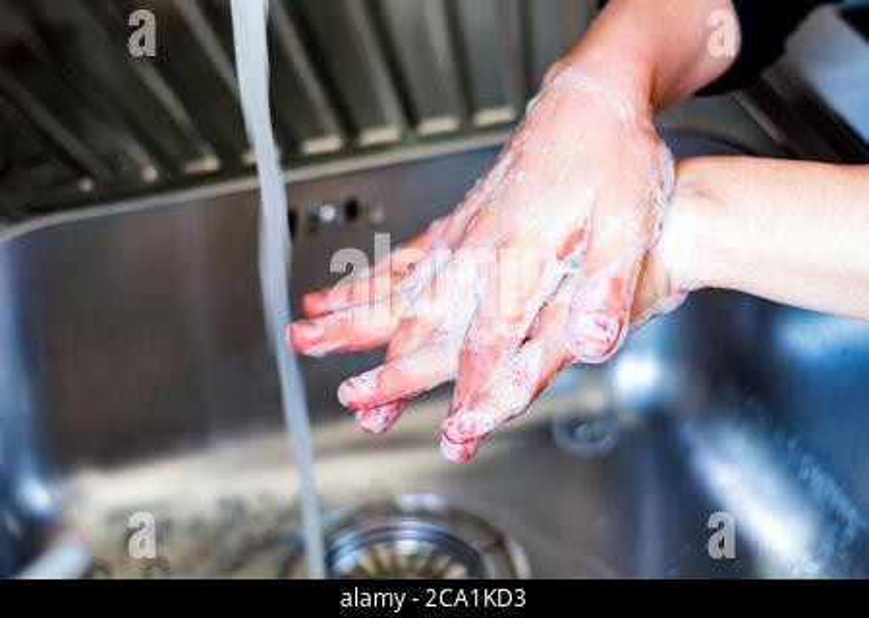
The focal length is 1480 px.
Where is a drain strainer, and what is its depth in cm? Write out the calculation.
Location: (412, 543)
Opposite edges: (294, 539), (522, 551)
Span in the image = sqrt((522 - 294)**2 + (551 - 539)**2) = 228 px
Actual span ~ 11.0 cm
Depth = focal length * actual span / span in the image = 1480 * 11.0 / 228 = 71.4 cm
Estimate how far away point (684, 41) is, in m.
0.653
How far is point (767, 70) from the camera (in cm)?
67.5
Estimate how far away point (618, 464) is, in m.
0.742
